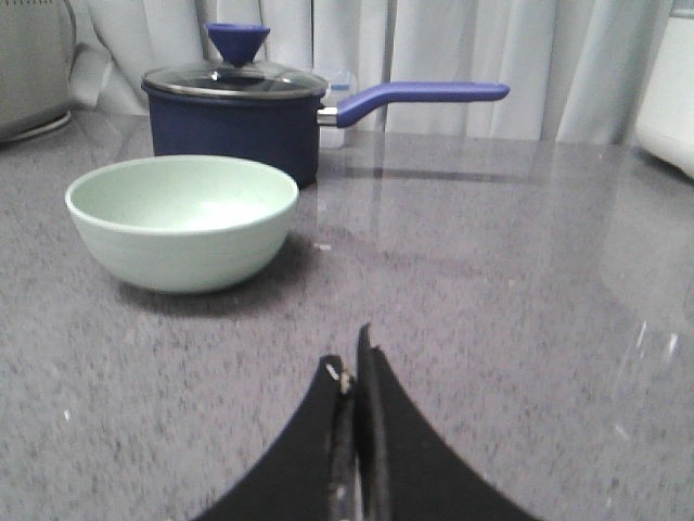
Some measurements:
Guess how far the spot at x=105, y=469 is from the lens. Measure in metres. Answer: 0.206 m
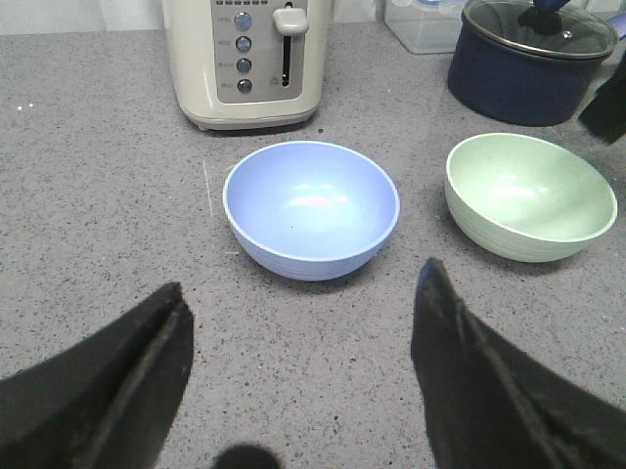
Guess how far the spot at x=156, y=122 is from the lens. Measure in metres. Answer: 0.506 m
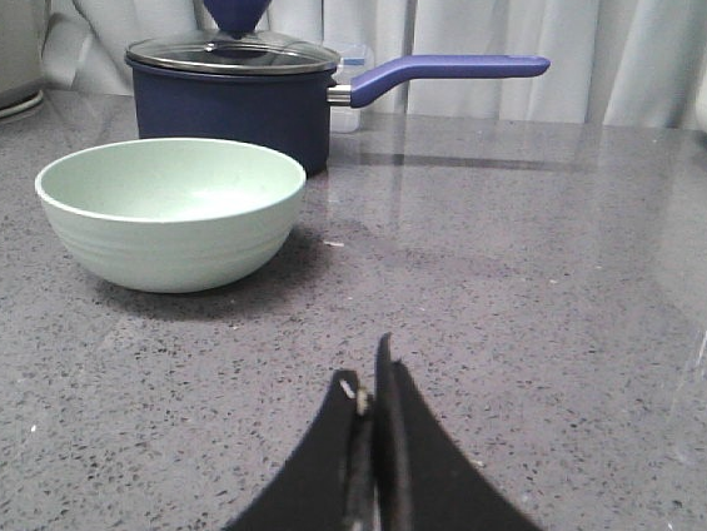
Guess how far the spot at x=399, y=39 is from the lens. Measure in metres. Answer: 0.698 m
